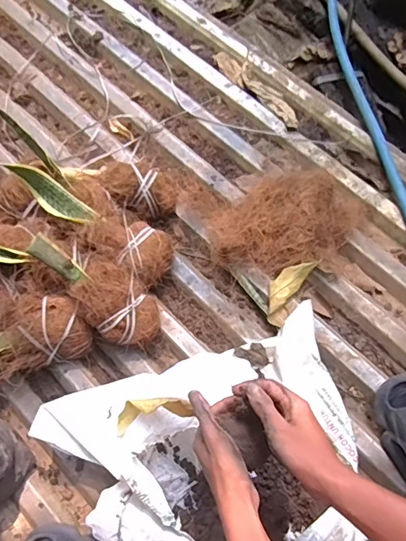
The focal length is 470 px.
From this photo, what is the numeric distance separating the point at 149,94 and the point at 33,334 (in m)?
0.551

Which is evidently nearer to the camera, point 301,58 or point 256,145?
point 256,145

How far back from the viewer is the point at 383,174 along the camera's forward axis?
866 mm

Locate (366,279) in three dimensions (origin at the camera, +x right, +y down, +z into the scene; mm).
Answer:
(274, 18, 793)

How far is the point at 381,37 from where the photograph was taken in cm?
103.6

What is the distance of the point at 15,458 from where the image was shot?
64.7 centimetres

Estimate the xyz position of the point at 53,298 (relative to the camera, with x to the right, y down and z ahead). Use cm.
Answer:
(-22.1, 4.4, 71.2)

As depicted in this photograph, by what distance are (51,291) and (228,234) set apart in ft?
0.969

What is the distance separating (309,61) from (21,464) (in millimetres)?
945

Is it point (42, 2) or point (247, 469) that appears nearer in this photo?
point (247, 469)

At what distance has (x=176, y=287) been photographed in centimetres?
80.7

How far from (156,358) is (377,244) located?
0.422m

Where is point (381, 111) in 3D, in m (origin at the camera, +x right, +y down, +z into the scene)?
(0.368, -0.320, 1.019)

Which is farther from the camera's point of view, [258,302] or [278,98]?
[278,98]

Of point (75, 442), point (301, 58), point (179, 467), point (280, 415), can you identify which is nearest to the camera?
point (280, 415)

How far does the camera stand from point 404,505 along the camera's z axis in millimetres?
396

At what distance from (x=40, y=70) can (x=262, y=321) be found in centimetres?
71.0

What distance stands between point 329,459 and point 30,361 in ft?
1.540

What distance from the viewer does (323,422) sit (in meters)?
0.622

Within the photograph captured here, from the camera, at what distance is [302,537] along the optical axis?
590 mm

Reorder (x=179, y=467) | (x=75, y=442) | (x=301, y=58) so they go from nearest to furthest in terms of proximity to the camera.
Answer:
1. (x=75, y=442)
2. (x=179, y=467)
3. (x=301, y=58)

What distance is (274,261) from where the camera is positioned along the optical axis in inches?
30.90

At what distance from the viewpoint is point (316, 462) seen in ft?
1.435
